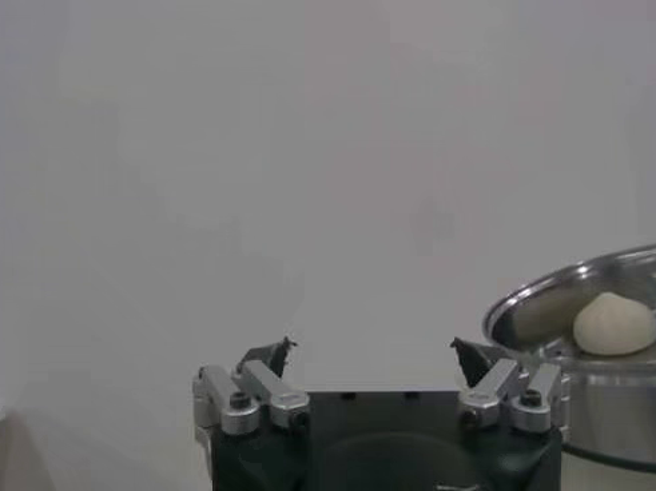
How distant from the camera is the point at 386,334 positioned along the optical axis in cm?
66.6

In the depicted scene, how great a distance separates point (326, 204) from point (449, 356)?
300 millimetres

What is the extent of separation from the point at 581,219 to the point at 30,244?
81.5 cm

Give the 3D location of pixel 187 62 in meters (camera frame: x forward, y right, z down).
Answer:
(0.625, -0.196, -0.257)

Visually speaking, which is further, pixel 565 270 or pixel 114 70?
pixel 114 70

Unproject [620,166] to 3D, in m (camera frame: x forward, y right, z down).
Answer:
(0.639, 0.443, -0.120)

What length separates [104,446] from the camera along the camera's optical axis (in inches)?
26.81

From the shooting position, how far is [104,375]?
2.197 feet

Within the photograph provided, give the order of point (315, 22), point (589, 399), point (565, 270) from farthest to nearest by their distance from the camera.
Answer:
point (315, 22)
point (565, 270)
point (589, 399)

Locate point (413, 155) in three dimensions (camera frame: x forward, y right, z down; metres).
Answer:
(0.638, 0.126, -0.131)

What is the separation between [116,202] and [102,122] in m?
0.113

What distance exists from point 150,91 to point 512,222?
0.558 m

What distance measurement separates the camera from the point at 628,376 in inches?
9.63

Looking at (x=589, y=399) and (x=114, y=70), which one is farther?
(x=114, y=70)

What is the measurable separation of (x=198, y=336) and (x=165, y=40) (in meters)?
0.426

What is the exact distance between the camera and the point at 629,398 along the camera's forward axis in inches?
9.57

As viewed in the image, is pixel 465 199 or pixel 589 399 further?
pixel 465 199

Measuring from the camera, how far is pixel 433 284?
25.87 inches

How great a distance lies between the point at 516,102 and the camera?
63.0 centimetres

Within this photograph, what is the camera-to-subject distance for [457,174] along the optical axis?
2.100 ft

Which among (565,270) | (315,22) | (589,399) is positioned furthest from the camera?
(315,22)

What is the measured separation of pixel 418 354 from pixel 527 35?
49.8 cm

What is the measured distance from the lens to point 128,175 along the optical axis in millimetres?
641
